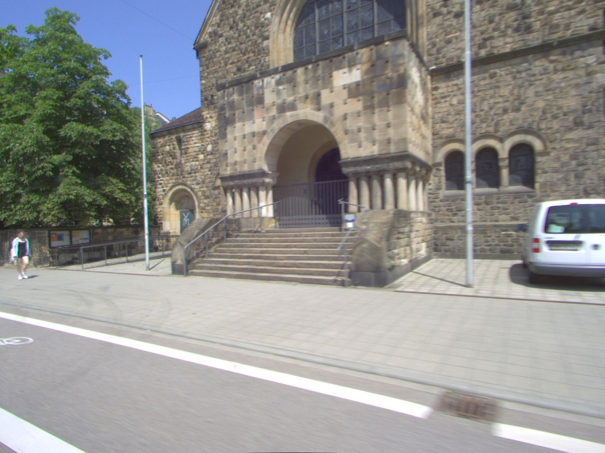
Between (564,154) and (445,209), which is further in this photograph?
(445,209)

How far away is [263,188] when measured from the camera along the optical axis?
45.4 ft

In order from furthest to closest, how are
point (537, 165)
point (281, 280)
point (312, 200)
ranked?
1. point (312, 200)
2. point (537, 165)
3. point (281, 280)

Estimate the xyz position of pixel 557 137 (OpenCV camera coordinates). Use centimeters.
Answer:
(819, -276, 1226)

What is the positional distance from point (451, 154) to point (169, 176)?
49.2 ft

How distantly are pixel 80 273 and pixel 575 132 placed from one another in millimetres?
17567

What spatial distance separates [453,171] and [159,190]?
52.5 ft

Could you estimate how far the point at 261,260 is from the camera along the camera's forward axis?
11699mm

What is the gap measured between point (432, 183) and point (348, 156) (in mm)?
4116

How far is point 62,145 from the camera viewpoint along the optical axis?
1703cm

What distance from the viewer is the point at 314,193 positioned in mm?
13632

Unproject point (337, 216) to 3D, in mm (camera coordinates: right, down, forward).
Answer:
(1212, -333, 13179)

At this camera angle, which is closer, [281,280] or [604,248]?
[604,248]

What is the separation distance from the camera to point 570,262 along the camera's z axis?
7787 mm

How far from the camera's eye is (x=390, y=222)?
9.43 m

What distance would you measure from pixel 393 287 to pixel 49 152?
1594 centimetres

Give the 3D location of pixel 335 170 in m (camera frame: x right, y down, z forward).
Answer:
(1.48, -2.46, 17.03)

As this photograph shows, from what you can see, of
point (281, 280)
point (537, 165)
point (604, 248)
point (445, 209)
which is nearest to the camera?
point (604, 248)

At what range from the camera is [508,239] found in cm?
1283

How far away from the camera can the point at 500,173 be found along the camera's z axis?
43.8ft

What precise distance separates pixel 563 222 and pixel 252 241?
8.98 m

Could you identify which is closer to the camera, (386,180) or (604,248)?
(604,248)

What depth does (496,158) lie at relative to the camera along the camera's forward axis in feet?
44.1
